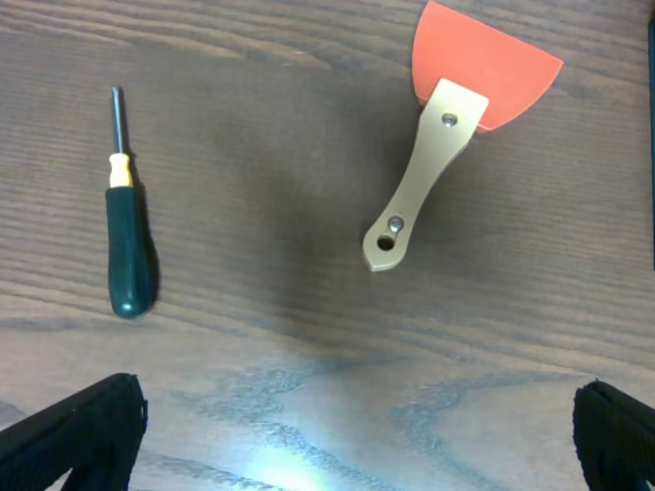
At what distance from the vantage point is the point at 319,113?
29.1cm

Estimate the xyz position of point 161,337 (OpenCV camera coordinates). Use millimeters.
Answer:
(-95, 53, 263)

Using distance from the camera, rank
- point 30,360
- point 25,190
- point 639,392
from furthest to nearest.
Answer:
1. point 25,190
2. point 30,360
3. point 639,392

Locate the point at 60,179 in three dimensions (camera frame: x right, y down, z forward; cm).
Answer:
(-16.6, -4.1, 28.9)

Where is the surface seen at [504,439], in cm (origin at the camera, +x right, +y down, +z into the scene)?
(9.8, 10.8, 23.9)

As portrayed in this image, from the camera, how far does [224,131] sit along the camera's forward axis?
0.29m

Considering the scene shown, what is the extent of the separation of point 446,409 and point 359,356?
57 millimetres

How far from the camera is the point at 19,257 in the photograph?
0.28 m

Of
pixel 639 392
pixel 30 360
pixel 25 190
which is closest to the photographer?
pixel 639 392

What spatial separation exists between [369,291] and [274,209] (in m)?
0.08

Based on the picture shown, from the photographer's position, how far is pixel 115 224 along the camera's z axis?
26.4 cm

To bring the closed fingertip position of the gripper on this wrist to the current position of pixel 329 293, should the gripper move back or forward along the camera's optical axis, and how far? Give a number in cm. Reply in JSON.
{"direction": "forward", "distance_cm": 16.8}

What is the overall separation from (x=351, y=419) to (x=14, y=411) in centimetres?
18.7

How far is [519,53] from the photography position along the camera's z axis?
281 millimetres

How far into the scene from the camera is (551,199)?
26.9 cm

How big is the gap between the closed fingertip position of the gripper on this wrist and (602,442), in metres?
0.05

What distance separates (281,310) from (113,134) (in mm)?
159

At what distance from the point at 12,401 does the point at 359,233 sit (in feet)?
0.71

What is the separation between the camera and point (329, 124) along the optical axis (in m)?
0.29

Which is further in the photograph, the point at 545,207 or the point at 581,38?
the point at 581,38

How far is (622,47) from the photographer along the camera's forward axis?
0.29m

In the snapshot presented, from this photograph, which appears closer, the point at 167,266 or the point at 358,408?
the point at 358,408

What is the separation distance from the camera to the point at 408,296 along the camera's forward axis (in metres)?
0.26

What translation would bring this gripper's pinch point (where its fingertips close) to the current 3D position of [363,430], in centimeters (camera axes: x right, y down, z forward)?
(1.4, 6.9, 15.0)

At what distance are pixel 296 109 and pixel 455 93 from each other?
102mm

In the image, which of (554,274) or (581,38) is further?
(581,38)

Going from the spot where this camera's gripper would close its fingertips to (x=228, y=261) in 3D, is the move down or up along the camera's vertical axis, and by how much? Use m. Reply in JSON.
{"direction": "up", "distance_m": 0.024}
